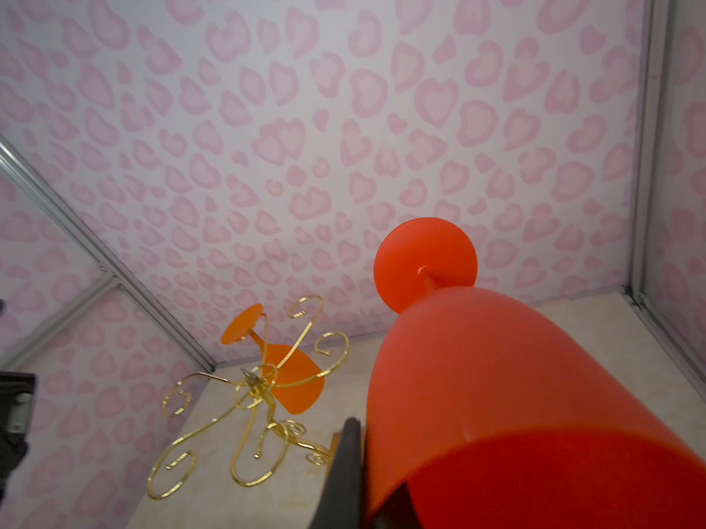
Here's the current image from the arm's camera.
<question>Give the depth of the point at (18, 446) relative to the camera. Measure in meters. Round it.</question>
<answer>0.23 meters</answer>
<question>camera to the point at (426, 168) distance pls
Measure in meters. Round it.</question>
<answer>0.58 meters</answer>
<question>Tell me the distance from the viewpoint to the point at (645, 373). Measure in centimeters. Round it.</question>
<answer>48 centimeters</answer>
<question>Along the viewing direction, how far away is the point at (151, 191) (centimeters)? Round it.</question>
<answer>72 centimeters</answer>
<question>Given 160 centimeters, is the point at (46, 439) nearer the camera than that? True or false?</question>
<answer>True</answer>
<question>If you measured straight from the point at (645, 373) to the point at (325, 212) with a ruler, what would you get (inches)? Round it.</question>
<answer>25 inches</answer>
